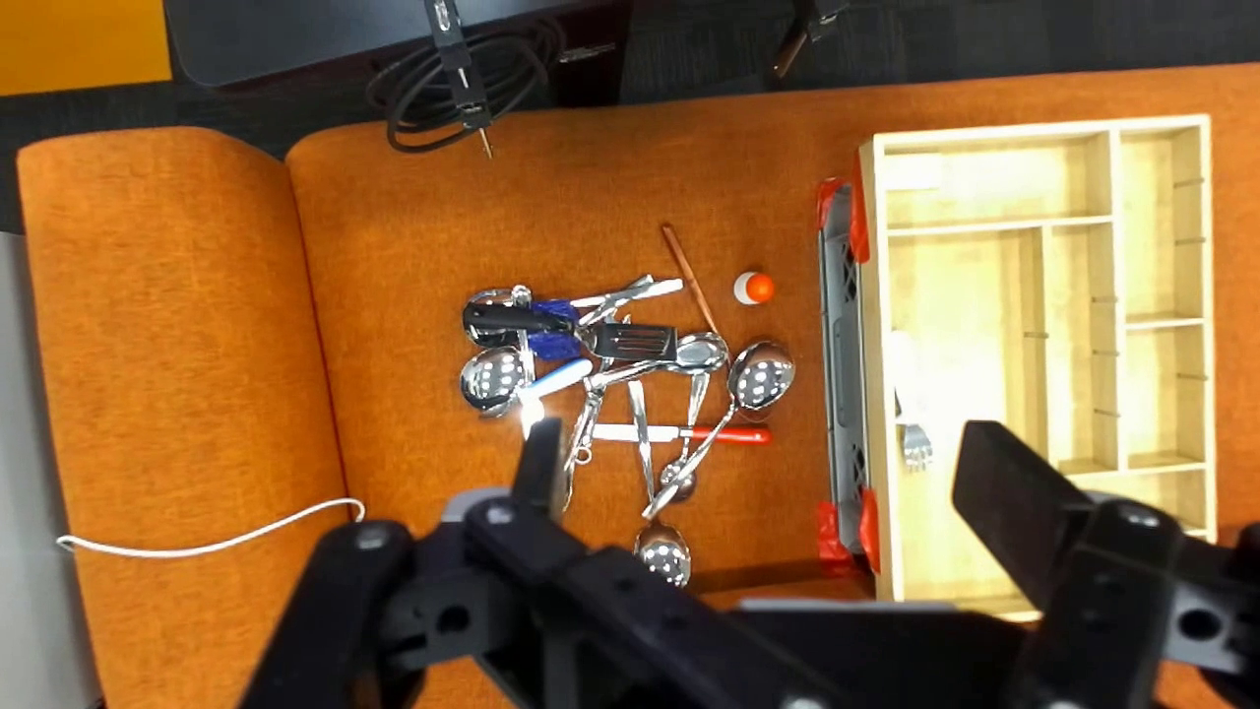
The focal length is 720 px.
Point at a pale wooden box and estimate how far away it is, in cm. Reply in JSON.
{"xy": [1039, 269], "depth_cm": 65.0}
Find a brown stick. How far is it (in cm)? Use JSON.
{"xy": [666, 229], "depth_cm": 76.0}
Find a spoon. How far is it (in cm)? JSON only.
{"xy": [763, 370], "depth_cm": 76.2}
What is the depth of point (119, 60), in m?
1.143
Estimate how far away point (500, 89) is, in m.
0.629
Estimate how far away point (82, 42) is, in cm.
113.6
